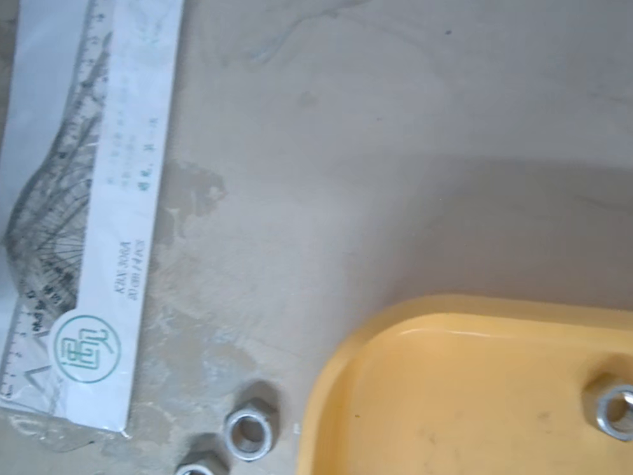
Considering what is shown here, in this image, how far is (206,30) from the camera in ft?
0.739

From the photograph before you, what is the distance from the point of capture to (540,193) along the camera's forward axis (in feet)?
0.654

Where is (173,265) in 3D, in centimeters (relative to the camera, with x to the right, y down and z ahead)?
(-7.1, 1.4, 21.9)

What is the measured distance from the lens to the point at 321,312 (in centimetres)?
20.8

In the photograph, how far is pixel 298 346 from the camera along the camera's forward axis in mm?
208

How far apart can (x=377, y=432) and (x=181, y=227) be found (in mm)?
134

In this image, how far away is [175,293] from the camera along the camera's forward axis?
0.217 meters

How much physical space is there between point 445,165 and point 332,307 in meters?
0.083

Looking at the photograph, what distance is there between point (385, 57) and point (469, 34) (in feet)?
0.131

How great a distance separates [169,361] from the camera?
21.5 cm

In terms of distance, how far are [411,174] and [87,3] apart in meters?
0.174

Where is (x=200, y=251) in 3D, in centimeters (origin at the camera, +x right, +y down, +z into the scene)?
(-5.7, 0.7, 21.7)

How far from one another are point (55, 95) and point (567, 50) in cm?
24.5

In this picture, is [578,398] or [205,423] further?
[205,423]

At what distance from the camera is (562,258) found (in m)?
0.196

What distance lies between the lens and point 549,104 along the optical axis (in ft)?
0.665

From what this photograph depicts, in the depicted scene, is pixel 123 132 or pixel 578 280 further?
pixel 123 132

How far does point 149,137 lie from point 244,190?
5.2 centimetres

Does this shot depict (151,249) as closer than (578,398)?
No

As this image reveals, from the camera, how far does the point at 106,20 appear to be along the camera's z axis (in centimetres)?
22.4

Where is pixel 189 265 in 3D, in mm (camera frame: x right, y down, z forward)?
(-63, 14, 218)
